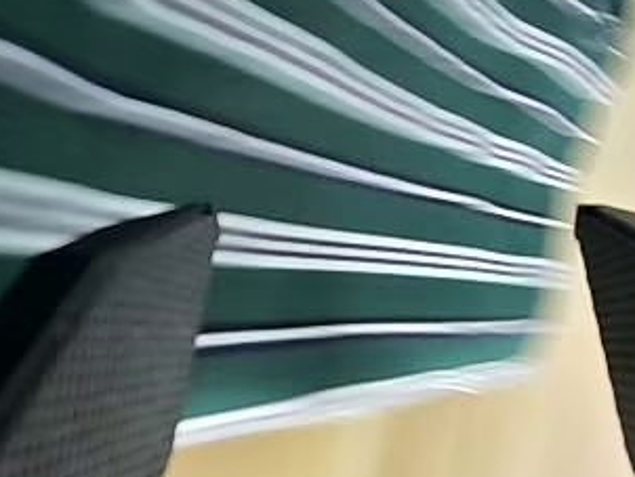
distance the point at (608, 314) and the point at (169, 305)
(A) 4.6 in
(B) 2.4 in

B

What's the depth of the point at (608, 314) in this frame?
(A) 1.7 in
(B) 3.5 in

B

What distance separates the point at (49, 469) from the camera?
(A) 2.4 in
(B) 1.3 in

A

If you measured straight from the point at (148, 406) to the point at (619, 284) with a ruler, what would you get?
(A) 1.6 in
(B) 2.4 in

B

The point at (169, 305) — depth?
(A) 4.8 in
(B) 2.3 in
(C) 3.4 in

C

